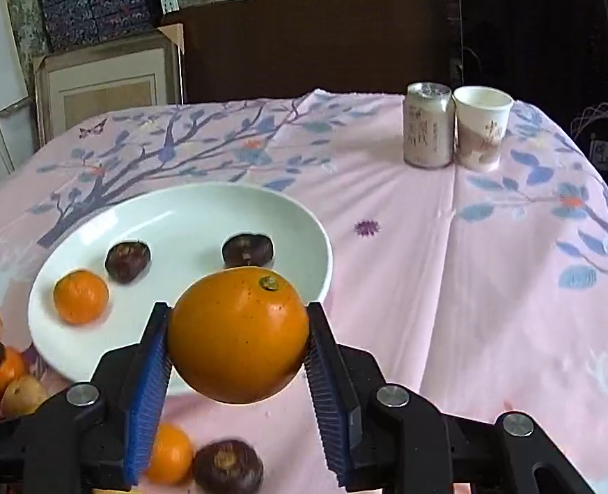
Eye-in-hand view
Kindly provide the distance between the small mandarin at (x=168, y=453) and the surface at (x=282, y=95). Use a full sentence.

The estimated distance from the surface at (x=282, y=95) to the small mandarin at (x=168, y=453) is 48.1 inches.

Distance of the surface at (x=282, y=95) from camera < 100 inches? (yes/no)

yes

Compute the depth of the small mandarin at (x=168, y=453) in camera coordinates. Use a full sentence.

The camera is separated from the small mandarin at (x=168, y=453) by 8.4 inches.

